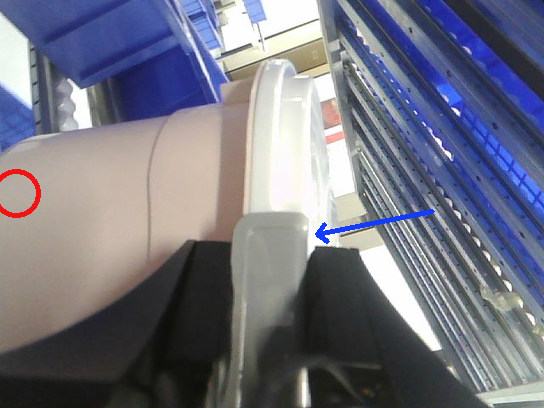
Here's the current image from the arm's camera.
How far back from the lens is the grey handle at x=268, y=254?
102 mm.

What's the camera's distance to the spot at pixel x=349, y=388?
74 mm.

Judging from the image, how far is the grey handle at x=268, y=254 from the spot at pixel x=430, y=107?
714 mm.

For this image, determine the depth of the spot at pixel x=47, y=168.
166 mm.

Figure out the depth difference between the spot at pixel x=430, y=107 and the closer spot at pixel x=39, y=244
586 mm.

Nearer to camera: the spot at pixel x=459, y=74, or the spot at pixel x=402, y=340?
The spot at pixel x=402, y=340.

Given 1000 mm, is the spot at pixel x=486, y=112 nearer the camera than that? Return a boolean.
True

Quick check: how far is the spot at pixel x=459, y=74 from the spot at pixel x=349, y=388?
587 mm.

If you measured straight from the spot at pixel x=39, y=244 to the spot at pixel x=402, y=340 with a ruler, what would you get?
128 mm.

